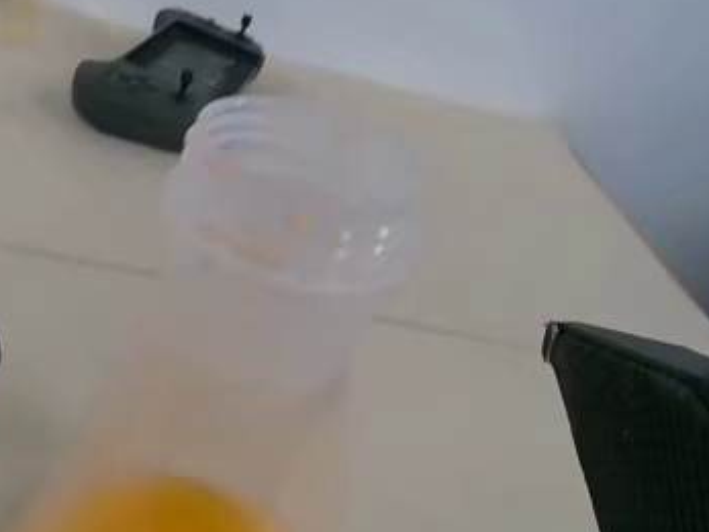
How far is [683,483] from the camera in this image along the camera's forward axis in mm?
77

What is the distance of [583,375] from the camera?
98mm

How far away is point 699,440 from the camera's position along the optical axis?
0.247 ft

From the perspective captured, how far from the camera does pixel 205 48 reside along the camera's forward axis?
662 millimetres

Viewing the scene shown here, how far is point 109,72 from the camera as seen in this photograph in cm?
51.6

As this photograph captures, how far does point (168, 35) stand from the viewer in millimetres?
649
